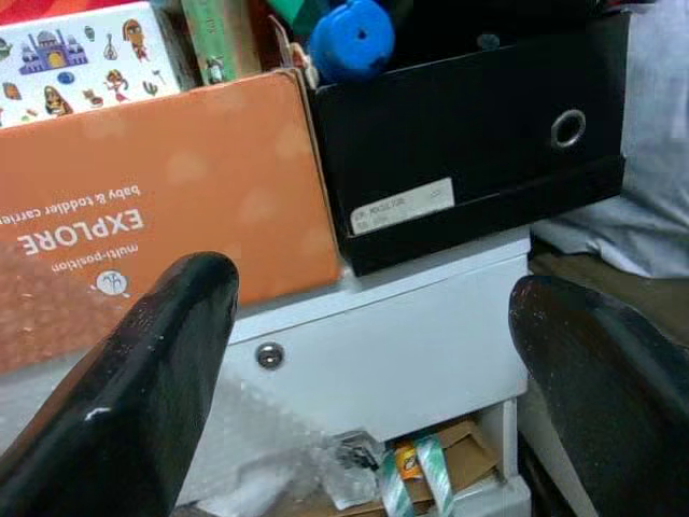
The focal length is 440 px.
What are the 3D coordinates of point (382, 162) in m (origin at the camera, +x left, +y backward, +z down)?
(-0.023, -0.285, -0.061)

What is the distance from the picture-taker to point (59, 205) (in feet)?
0.859

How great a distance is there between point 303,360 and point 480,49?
253 millimetres

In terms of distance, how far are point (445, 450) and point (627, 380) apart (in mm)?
437

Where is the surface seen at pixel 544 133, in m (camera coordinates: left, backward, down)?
(-0.133, -0.295, -0.083)

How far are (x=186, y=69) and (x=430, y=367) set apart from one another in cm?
30.2

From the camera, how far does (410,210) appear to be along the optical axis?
0.309m

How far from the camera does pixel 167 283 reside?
7.9cm

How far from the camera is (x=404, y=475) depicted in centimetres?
42.7

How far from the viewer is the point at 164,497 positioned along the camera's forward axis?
0.067m

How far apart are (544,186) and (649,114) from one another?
0.325 ft

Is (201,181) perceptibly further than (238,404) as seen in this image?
No

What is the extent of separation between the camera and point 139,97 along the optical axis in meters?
0.265

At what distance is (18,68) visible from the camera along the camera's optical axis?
0.826 feet

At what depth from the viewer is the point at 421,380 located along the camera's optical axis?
1.290 feet

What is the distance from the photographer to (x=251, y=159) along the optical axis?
274 mm

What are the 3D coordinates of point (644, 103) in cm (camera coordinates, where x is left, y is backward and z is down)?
(-22.3, -32.7, -11.4)

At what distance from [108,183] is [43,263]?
67 millimetres

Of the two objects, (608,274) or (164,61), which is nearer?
(164,61)

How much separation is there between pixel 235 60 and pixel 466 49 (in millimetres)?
152
